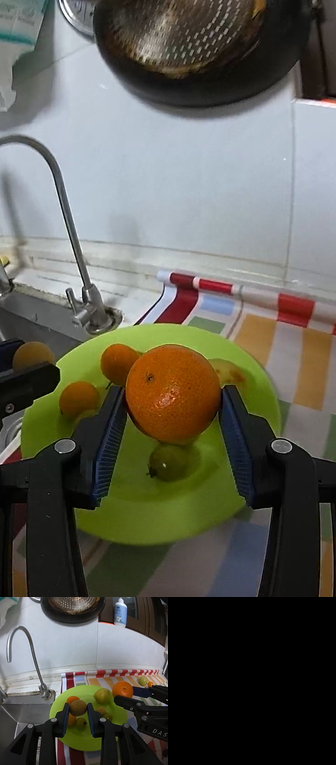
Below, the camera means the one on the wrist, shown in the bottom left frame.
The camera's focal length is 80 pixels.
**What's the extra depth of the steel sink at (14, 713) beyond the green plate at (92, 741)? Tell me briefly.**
Approximately 67 mm.

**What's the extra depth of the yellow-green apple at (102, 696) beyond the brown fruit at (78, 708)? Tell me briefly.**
Approximately 110 mm.

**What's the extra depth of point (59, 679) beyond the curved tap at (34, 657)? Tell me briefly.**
Approximately 153 mm.

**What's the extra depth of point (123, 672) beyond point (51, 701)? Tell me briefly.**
Approximately 100 mm.

